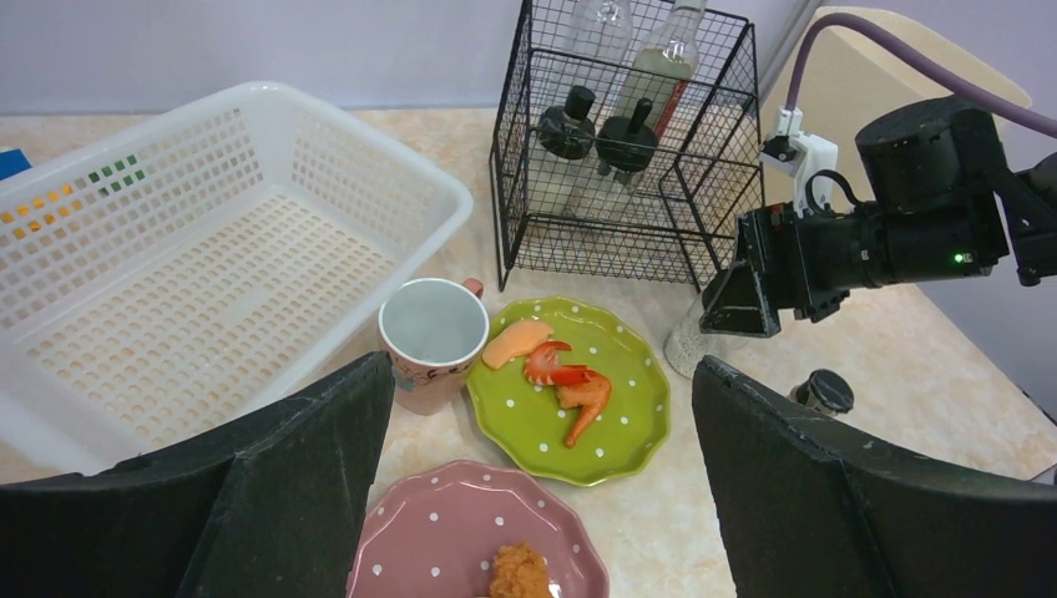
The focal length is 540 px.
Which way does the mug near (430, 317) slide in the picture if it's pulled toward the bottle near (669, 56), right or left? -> right
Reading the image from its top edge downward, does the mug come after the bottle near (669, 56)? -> yes
